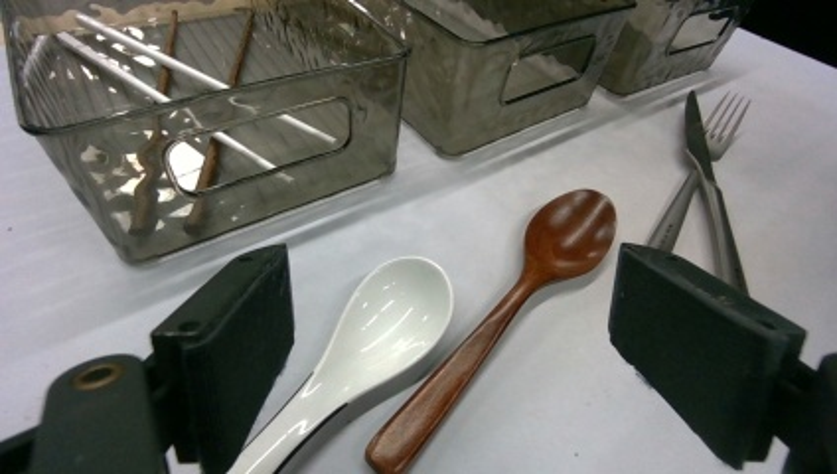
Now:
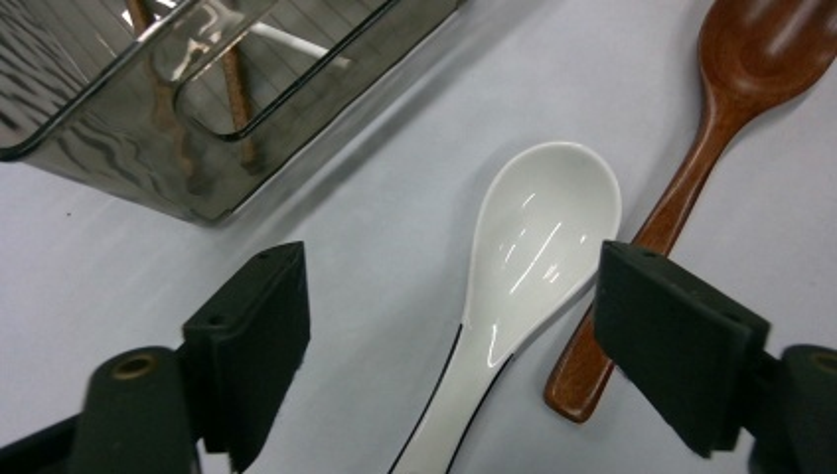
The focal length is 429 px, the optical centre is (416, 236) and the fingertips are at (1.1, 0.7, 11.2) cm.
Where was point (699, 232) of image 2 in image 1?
[514, 352]
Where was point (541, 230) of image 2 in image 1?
[398, 310]
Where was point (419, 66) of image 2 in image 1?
[342, 203]
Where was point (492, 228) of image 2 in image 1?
[362, 302]
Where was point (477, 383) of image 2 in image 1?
[311, 420]
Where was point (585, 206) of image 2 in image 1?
[431, 299]
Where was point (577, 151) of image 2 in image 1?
[431, 265]
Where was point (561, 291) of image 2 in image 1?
[404, 359]
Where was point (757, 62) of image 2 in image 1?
[557, 248]
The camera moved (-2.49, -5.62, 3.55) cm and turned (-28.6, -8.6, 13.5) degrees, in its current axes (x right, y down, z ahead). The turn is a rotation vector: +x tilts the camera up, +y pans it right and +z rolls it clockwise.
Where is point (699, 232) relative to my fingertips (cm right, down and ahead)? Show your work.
In image 1: (514, 352)
Lens distortion: small
Corrected for the turn = (514, 352) rotated by (28.6, 8.6, -13.5) degrees = (586, 99)
Disparity in y = 99 - 232 = -133 px
Pixels from centre = 99 - 236 = -137 px
Depth = (focal length * move down - pixels from centre * move ahead) / disparity = (429 * (-5.62) - (-137) * 3.55) / (-133) = (-2410.98 - (-486.35)) / (-133) = -1924.63 / (-133) = 14.5 cm
Right of the camera = (x - centre x) * depth / focal length = (699 - 416) * 14.5 / 429 = 9.6 cm
Down from the camera = (y - centre y) * depth / focal length = (232 - 236) * 14.5 / 429 = -0.1 cm
From the fingertips = (right, down, depth) - fingertips = (9.6, -0.1, 14.5) - (1.1, 0.7, 11.2) = (8.5, -0.8, 3.3) cm
Between the fingers? no
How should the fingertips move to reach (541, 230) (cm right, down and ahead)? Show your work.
In image 1: (398, 310)
Lens distortion: small
Corrected for the turn = (398, 310) rotated by (28.6, 8.6, -13.5) degrees = (456, 86)
Disparity in y = 86 - 230 = -144 px
Pixels from centre = 86 - 236 = -150 px
Depth = (focal length * move down - pixels from centre * move ahead) / disparity = (429 * (-5.62) - (-150) * 3.55) / (-144) = (-2410.98 - (-532.5)) / (-144) = -1878.48 / (-144) = 13.0 cm
Right of the camera = (x - centre x) * depth / focal length = (541 - 416) * 13.0 / 429 = 3.8 cm
Down from the camera = (y - centre y) * depth / focal length = (230 - 236) * 13.0 / 429 = -0.2 cm
From the fingertips = (right, down, depth) - fingertips = (3.8, -0.2, 13.0) - (1.1, 0.7, 11.2) = (2.7, -0.9, 1.8) cm
Between the fingers? no
